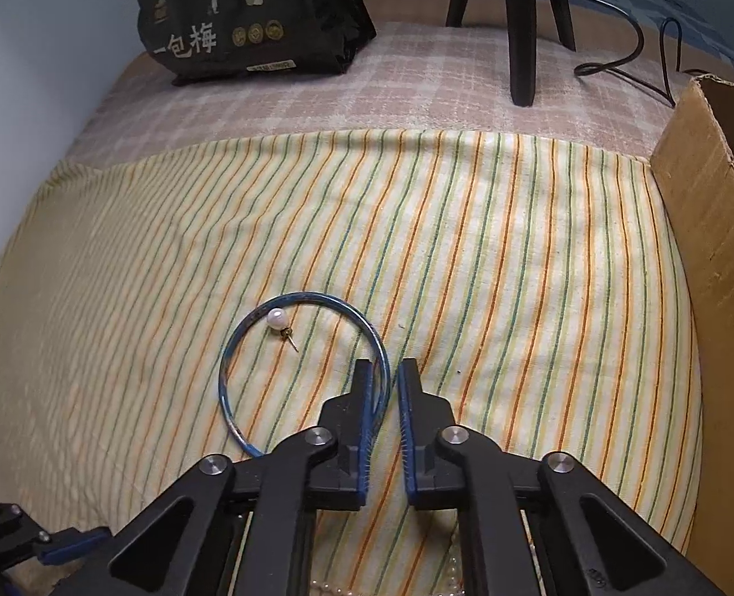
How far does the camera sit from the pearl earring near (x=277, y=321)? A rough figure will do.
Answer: ~13 cm.
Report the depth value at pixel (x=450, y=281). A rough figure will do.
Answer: ~13 cm.
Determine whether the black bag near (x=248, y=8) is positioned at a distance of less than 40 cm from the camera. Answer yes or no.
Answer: Yes.
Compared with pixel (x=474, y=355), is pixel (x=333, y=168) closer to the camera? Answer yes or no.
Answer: No.
